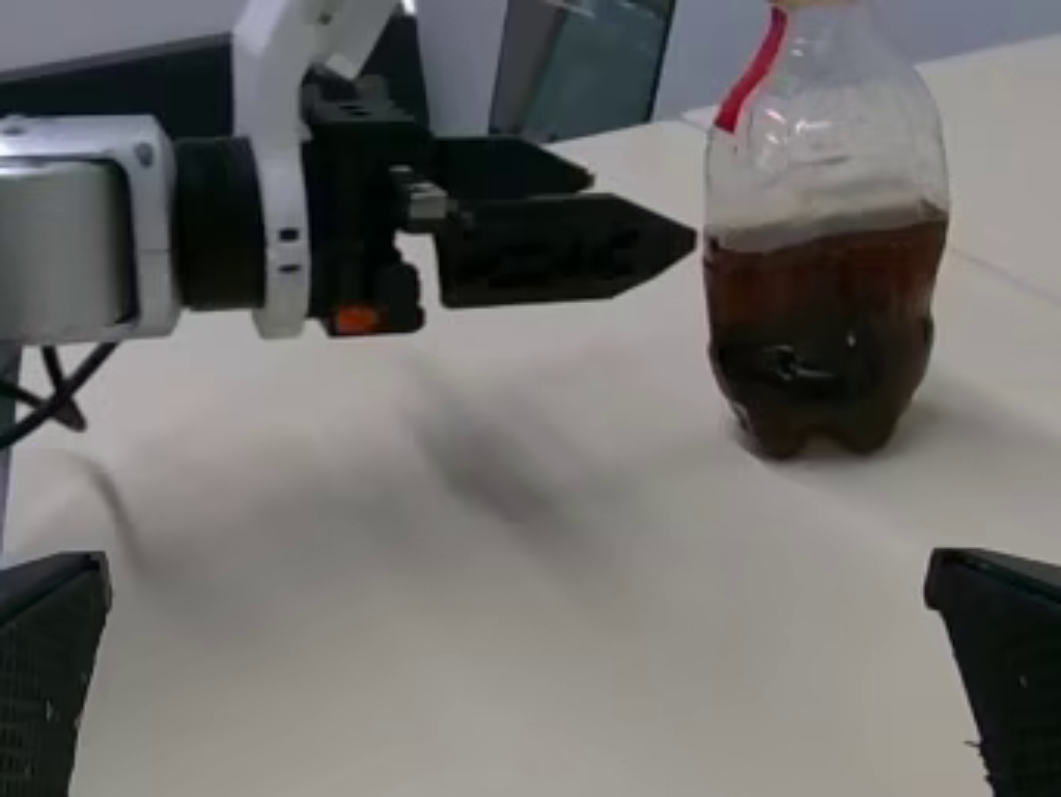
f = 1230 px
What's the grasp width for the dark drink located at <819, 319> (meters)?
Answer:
approx. 0.066 m
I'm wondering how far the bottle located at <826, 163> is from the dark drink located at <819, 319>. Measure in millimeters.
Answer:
approx. 46 mm
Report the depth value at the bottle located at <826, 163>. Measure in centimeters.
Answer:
approx. 33.7 cm
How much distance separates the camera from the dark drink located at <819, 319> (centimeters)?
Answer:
approx. 35.8 cm
